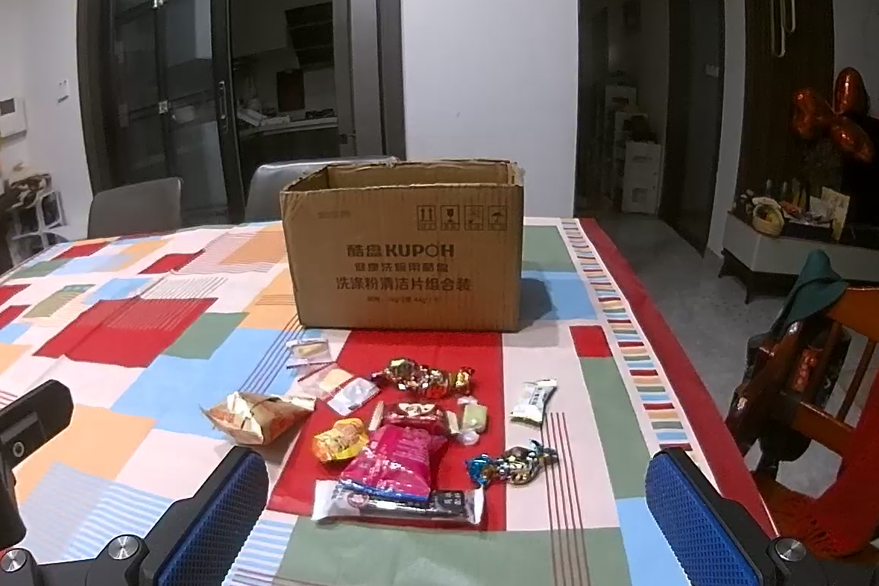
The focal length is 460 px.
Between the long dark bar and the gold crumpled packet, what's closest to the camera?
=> long dark bar
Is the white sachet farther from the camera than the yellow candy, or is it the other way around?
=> white sachet
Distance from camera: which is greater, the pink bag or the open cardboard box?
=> open cardboard box
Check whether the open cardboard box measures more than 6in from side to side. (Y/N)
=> Y
